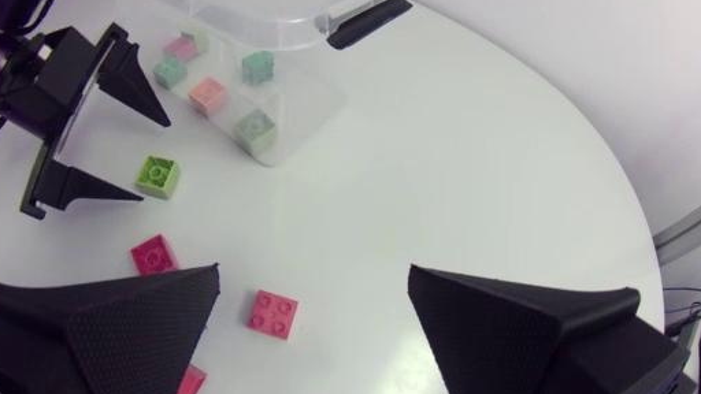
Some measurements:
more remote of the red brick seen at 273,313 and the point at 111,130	the point at 111,130
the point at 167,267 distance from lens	21.4cm
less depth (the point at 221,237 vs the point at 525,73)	the point at 221,237
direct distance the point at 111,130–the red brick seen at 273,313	27.1cm
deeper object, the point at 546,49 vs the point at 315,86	the point at 546,49
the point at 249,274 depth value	24.2cm
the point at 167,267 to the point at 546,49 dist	71.2cm
